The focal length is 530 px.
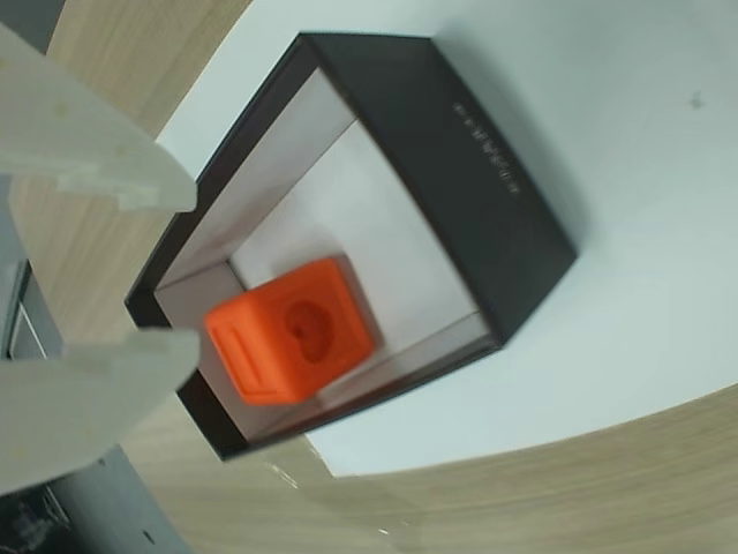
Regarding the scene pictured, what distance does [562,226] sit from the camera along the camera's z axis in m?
0.203

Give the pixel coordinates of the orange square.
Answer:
(293, 329)
